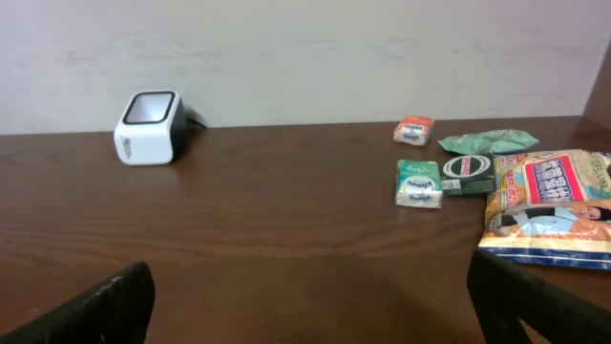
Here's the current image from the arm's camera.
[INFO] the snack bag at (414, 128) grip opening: 6 cm.
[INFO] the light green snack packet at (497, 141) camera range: 48 cm.
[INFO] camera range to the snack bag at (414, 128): 52 cm.
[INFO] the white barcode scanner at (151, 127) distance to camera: 47 cm.
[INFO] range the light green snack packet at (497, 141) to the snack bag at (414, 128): 13 cm.
